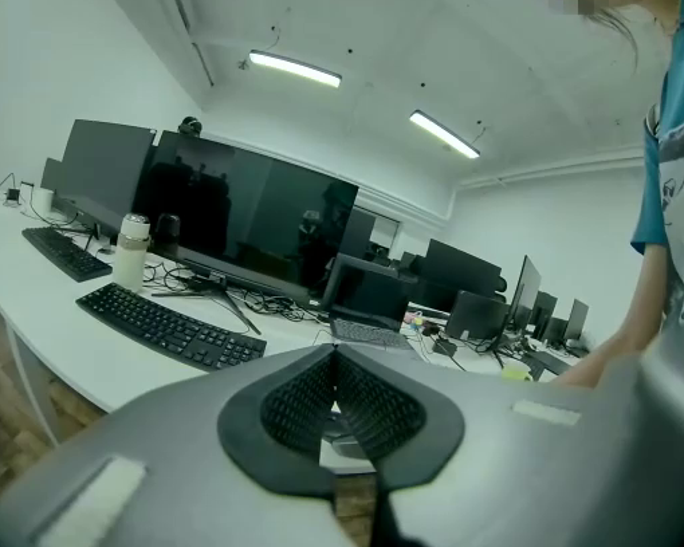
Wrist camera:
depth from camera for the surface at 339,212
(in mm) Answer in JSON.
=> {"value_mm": 528}
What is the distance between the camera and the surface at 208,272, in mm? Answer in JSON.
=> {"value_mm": 506}
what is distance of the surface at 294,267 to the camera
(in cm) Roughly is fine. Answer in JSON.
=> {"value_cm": 54}
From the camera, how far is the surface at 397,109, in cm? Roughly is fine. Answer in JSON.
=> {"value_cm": 246}
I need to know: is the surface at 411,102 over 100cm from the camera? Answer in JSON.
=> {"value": true}
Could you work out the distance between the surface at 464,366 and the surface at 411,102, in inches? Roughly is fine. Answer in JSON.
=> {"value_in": 128}
